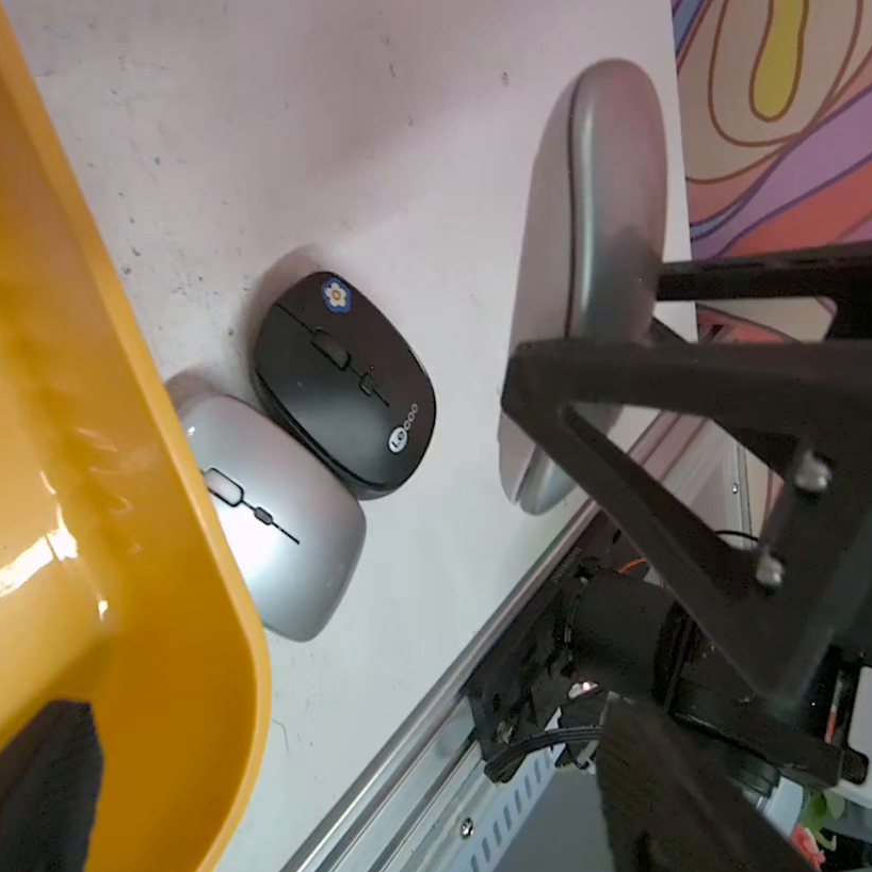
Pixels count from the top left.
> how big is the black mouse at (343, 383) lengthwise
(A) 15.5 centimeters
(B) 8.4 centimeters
B
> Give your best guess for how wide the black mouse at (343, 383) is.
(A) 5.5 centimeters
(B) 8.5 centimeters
A
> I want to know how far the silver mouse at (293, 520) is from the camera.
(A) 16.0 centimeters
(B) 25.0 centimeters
B
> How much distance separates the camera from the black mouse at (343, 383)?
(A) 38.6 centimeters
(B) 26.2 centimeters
B
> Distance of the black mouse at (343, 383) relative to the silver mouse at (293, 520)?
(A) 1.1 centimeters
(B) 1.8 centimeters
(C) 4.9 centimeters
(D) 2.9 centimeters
C
